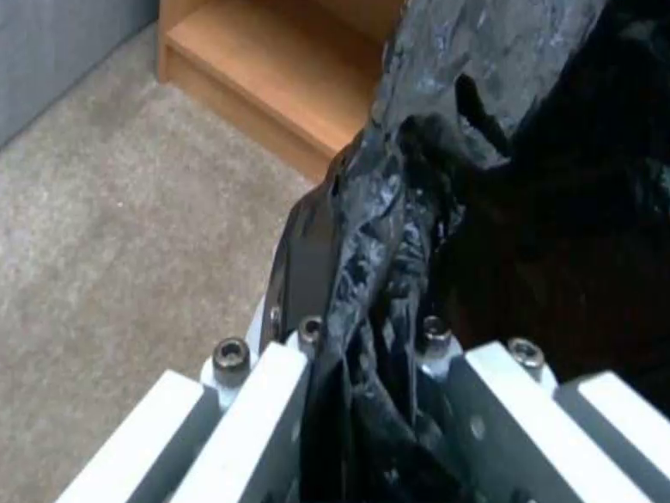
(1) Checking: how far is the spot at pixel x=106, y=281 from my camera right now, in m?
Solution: 0.455 m
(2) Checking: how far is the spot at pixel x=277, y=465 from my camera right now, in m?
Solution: 0.078 m
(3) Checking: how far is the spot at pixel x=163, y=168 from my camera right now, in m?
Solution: 0.560 m
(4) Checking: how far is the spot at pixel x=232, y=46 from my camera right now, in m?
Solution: 0.634 m
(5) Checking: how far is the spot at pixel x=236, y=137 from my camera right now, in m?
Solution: 0.638 m
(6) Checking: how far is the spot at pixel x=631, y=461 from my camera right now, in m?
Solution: 0.072 m
